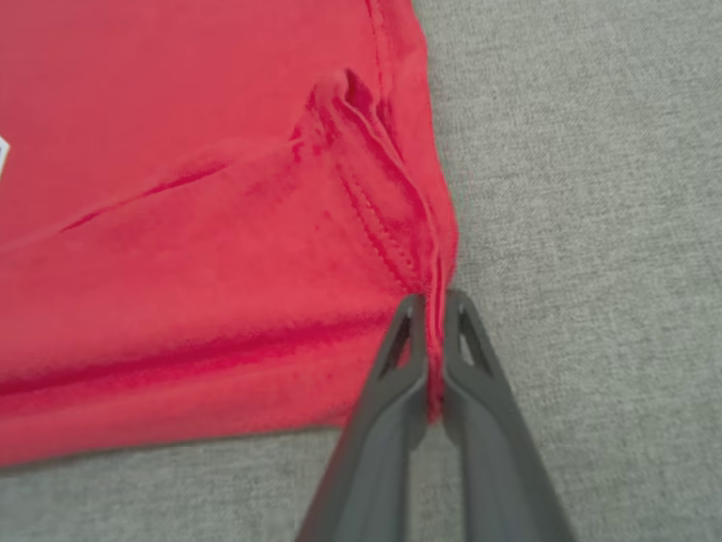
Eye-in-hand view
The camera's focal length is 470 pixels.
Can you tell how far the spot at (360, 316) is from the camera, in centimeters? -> 11.1 cm
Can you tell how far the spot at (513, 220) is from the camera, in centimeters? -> 11.8 cm
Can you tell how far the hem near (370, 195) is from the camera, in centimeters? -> 12.2 cm
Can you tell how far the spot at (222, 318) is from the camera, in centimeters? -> 11.7 cm
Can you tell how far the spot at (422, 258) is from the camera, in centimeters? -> 11.2 cm
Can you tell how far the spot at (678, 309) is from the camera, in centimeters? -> 10.0 cm
